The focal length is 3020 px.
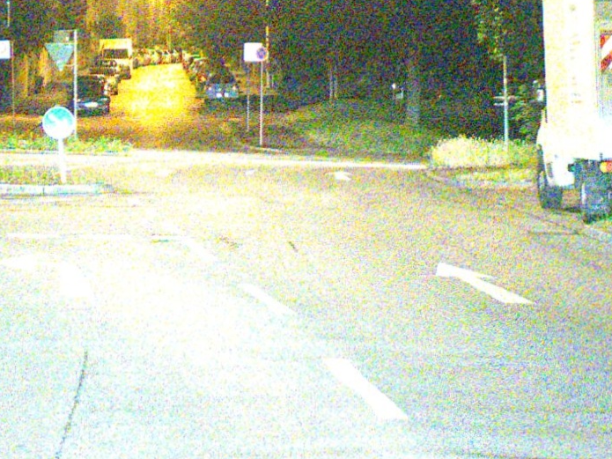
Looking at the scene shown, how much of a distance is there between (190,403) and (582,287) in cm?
956

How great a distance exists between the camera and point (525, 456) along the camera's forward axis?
41.3 ft

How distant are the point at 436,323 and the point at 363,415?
530 centimetres

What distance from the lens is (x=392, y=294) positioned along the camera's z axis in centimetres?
2207

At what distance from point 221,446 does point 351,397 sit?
2142 millimetres

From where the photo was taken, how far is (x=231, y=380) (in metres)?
15.8

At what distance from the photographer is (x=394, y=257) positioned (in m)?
26.9

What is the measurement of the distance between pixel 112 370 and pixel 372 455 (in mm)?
3468

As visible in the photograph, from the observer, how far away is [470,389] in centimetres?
1551

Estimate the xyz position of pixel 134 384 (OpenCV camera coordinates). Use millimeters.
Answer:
(-880, 788, 15448)

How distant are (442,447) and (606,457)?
711mm

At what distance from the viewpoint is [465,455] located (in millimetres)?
12501

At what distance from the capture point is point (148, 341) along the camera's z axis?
17716mm

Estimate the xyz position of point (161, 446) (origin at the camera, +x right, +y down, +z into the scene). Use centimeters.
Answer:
(-61, 91, 1281)

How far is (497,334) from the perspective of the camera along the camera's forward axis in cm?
1881

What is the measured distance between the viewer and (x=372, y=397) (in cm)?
1489

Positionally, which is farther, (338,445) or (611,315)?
(611,315)

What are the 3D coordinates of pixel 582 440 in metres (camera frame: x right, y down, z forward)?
(1.22, 0.92, 13.37)

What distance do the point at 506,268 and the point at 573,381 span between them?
10.1 metres

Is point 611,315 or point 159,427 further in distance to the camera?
point 611,315
